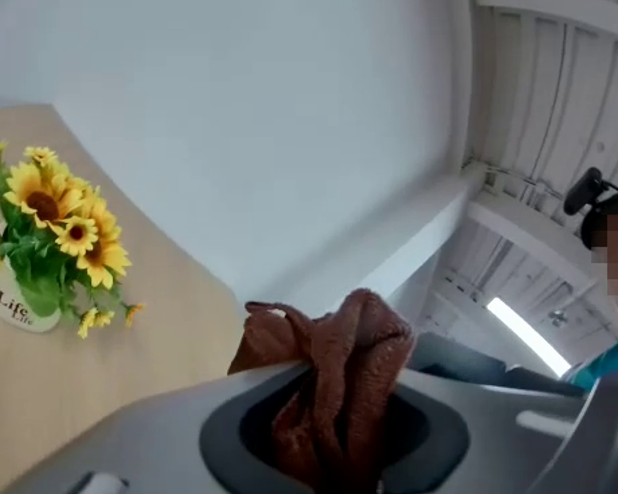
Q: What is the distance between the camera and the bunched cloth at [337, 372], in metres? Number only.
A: 0.073
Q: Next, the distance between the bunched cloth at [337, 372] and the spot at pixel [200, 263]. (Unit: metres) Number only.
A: 0.858
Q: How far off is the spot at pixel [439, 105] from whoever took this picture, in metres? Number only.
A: 0.985
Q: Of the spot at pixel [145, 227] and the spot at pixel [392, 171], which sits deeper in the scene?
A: spot at pixel [392, 171]
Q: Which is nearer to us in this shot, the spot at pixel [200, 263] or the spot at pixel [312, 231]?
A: spot at pixel [200, 263]
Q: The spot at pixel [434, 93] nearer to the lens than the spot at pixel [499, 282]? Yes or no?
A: yes
